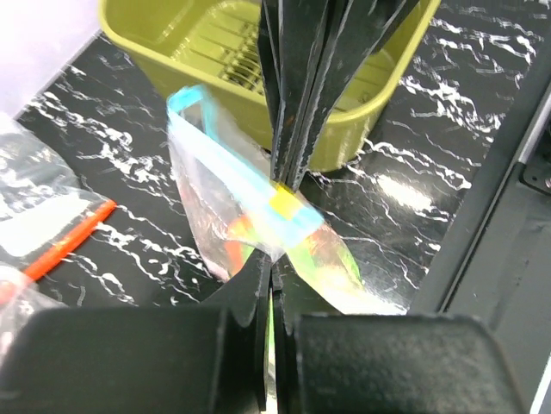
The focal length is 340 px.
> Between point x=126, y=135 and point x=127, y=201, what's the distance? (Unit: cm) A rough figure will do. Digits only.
12
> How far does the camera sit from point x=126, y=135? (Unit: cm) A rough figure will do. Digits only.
55
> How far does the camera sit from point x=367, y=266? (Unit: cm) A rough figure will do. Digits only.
45
